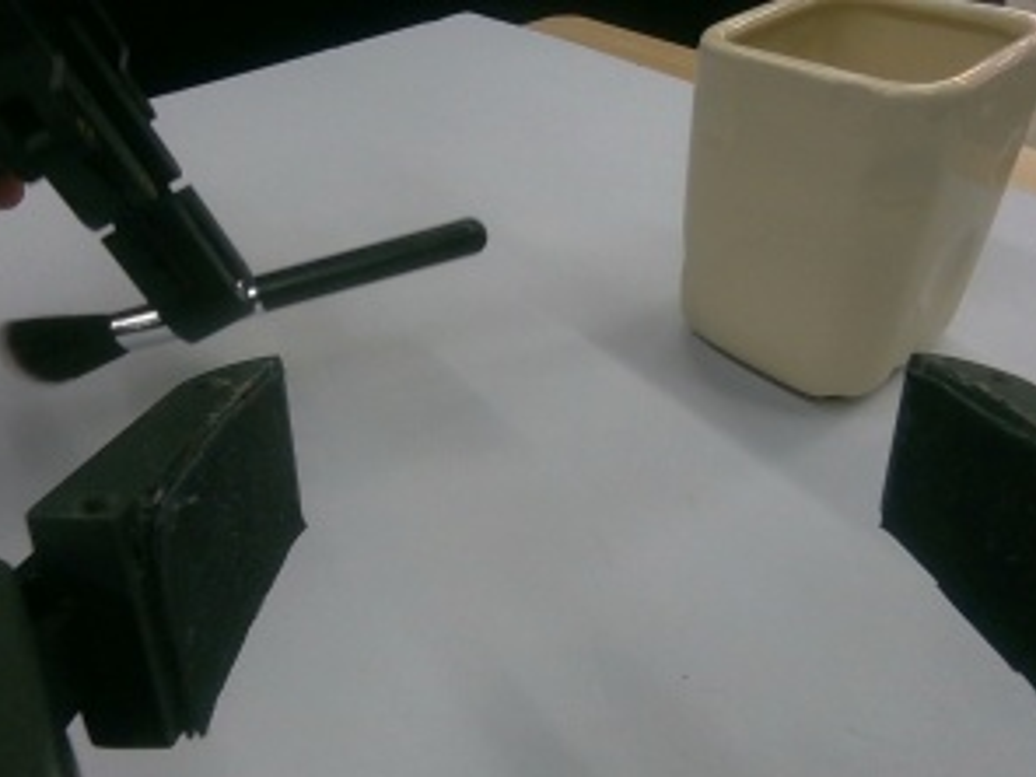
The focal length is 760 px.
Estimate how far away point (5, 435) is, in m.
0.274
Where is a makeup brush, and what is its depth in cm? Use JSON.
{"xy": [57, 348], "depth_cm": 22.8}
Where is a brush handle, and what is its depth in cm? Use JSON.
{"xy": [449, 239], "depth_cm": 24.2}
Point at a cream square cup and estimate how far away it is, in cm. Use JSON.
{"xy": [866, 96], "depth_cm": 19.1}
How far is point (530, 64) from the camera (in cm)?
52.7
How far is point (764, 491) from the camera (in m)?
0.233
